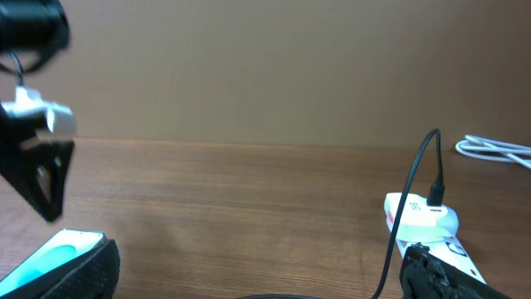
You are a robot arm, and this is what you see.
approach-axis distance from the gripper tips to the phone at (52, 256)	187 millimeters
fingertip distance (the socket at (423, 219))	292 millimeters
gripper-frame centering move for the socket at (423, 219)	178 millimeters right; 131 millimeters down
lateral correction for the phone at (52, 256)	Left
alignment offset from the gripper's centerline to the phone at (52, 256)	246 millimeters left; 183 millimeters down
